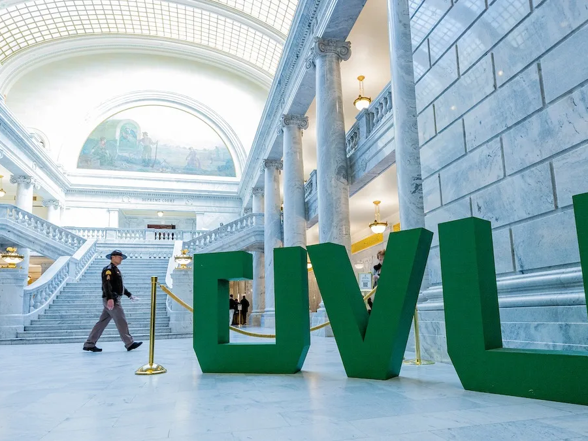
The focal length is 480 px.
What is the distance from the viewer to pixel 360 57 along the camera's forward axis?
1403 centimetres

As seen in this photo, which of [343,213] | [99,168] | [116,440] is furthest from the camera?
[99,168]

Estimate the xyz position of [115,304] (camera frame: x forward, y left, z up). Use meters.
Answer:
(7.13, 2.62, -1.24)

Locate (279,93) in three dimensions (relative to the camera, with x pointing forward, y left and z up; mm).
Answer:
(15368, 466, 4069)

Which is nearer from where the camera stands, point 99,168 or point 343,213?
point 343,213

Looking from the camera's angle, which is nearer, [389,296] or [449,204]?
[389,296]

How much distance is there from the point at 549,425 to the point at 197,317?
306cm

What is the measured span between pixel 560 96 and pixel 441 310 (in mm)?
2262

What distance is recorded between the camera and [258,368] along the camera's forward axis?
13.9 feet

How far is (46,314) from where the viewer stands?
1145 centimetres

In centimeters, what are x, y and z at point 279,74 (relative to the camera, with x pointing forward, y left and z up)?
(1459, 42, 444)

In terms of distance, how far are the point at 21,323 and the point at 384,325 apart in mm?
9461

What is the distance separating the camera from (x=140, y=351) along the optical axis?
720cm

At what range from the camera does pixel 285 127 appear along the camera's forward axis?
14.6 metres

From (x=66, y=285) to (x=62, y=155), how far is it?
14.5 metres

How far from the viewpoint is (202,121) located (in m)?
29.3

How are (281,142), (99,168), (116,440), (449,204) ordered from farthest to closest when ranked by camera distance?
(99,168) > (281,142) > (449,204) > (116,440)

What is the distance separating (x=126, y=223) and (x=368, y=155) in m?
23.1

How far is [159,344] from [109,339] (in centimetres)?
195

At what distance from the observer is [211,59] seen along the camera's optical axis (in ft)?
94.1

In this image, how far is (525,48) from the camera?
152 inches

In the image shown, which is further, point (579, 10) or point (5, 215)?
point (5, 215)

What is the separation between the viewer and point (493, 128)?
4.19 m
